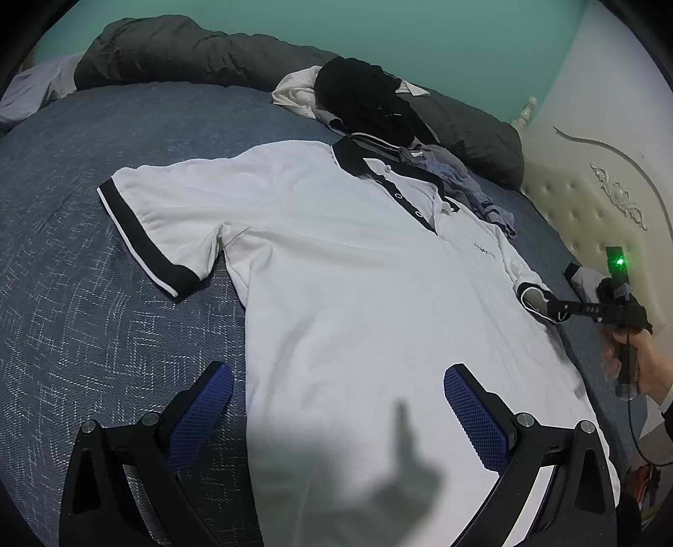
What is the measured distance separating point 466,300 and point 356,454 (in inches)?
7.59

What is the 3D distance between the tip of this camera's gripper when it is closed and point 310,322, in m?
0.033

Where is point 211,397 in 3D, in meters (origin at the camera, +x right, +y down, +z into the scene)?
(-0.049, 0.043, 0.086)

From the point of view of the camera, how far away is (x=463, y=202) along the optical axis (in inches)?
18.46

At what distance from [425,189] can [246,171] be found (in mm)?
328

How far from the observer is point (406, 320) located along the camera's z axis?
0.192 metres

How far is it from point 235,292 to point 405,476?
0.153m

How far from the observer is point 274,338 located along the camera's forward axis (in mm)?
139

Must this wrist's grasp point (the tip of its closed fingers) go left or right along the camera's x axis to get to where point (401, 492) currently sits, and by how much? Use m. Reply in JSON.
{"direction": "right", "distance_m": 0.036}

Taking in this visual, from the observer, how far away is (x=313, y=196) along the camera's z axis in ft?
0.846

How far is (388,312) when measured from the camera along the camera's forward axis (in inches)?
7.50

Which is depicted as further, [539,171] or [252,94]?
[539,171]

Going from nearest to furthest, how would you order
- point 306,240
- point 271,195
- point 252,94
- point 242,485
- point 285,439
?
point 242,485 → point 285,439 → point 306,240 → point 271,195 → point 252,94

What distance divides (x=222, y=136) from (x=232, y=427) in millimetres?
379

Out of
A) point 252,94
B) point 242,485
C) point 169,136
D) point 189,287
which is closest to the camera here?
point 242,485

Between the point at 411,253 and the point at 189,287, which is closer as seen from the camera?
the point at 189,287

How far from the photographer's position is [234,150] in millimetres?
291

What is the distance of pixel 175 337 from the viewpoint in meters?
0.123

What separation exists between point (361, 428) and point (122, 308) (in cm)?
15.7

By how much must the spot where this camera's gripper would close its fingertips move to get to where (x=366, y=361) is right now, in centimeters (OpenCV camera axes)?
(1.9, 1.2, 2.6)

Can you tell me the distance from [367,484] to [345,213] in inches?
9.15

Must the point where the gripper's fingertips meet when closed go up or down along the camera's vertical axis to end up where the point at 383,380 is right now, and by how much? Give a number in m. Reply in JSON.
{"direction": "down", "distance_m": 0.023}

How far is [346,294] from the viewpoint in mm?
185

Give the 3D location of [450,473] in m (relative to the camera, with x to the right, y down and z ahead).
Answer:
(0.072, 0.118, 0.122)

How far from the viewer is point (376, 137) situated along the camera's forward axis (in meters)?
0.535

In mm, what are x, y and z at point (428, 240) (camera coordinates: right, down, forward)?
(108, -54, 289)
